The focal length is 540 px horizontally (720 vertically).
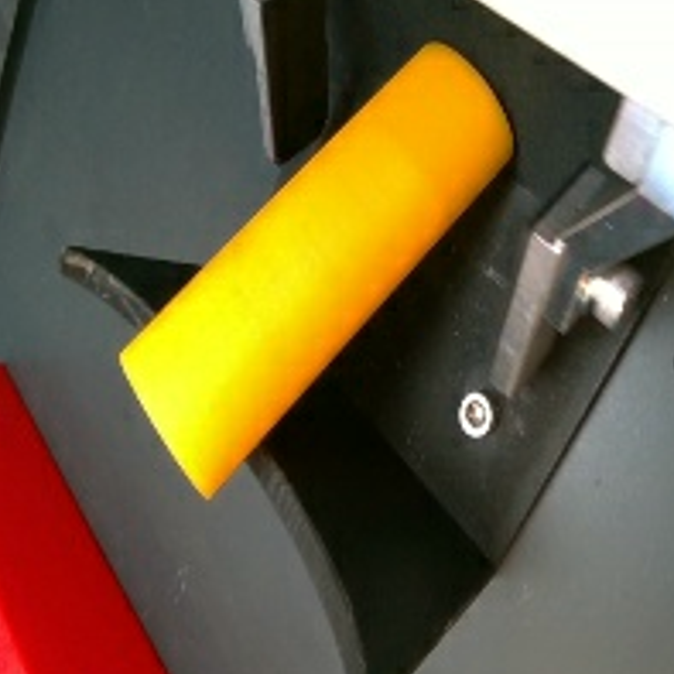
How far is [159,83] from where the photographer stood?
244 millimetres

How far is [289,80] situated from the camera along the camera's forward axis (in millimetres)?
164

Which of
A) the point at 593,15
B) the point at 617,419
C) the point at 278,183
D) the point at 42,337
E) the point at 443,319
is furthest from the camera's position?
the point at 42,337

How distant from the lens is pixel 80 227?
0.919ft

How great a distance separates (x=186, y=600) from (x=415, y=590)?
0.475 ft

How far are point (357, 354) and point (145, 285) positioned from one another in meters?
0.066

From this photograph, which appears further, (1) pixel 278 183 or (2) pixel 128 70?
(2) pixel 128 70

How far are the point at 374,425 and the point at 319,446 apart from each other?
30 millimetres

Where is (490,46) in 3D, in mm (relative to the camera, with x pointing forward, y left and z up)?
(130, -38, 53)

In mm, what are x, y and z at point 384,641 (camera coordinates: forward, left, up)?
(106, -10, -46)

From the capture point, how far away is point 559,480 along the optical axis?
146 millimetres

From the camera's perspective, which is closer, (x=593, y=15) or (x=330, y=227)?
(x=593, y=15)

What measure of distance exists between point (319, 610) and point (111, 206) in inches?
6.89

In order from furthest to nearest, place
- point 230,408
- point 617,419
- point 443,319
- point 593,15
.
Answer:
point 443,319 → point 617,419 → point 230,408 → point 593,15

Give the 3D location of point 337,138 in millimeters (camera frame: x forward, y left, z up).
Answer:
(135, 0, 37)

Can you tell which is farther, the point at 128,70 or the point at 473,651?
the point at 128,70

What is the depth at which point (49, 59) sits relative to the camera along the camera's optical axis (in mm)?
298

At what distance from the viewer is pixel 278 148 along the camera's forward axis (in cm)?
17.7

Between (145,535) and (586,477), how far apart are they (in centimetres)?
19.4

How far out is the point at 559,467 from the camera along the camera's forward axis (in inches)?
5.74

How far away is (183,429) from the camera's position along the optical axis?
0.115m

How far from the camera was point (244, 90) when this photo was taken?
0.215 metres

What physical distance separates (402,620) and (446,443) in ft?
0.175
